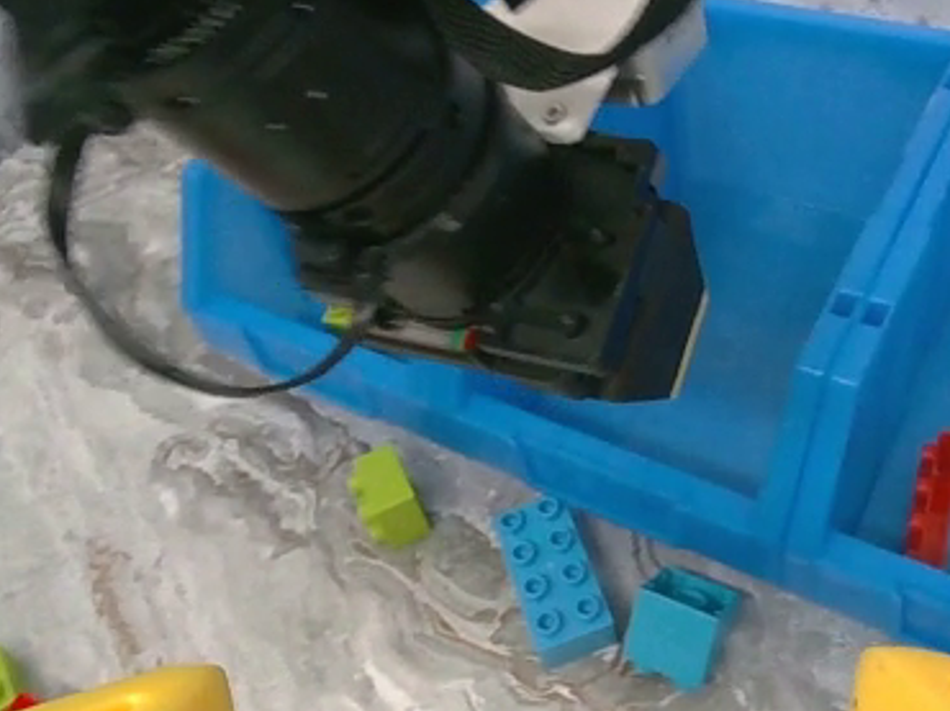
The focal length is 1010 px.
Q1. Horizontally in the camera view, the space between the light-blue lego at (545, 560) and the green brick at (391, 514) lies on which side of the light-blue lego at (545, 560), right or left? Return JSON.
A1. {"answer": "left"}

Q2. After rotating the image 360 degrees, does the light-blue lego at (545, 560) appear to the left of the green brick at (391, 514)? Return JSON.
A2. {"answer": "no"}

